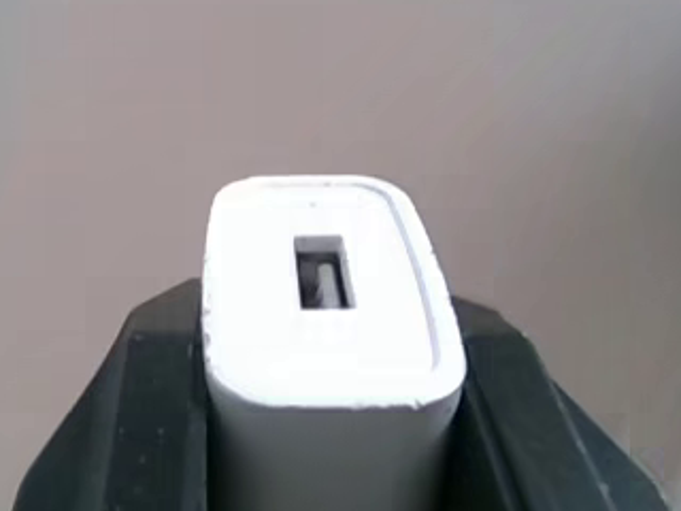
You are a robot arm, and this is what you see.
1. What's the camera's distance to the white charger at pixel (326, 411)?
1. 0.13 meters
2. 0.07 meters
2
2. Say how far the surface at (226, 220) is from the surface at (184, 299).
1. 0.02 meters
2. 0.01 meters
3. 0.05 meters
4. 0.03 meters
2
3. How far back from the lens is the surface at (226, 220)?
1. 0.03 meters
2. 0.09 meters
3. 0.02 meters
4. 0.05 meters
2
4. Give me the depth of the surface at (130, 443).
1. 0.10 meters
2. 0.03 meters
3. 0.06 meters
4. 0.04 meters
3
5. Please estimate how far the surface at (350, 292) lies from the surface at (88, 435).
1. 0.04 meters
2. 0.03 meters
2
